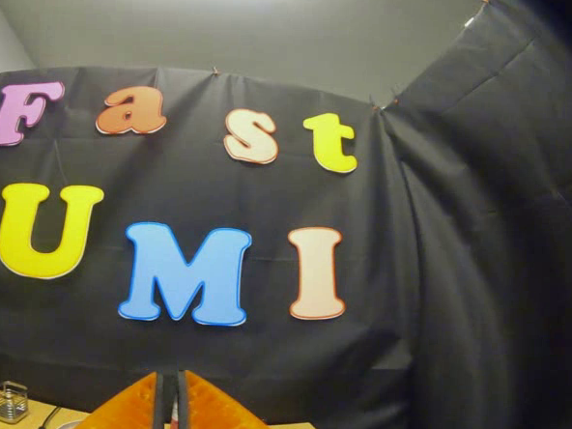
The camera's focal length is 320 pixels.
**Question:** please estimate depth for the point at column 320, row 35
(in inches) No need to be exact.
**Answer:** About 79 inches from the camera.

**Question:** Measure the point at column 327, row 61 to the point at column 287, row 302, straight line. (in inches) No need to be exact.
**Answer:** They're about 88 inches apart.

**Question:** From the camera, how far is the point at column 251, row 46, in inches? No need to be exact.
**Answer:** 83 inches from the camera.

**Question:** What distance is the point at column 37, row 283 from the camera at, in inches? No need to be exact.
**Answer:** About 25 inches.

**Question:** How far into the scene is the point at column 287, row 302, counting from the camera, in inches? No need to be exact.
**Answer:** Roughly 34 inches from the viewpoint.

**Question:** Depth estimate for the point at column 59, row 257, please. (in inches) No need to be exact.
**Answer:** Roughly 26 inches.

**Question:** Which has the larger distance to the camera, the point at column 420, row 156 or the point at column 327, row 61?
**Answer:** The point at column 327, row 61 is further.

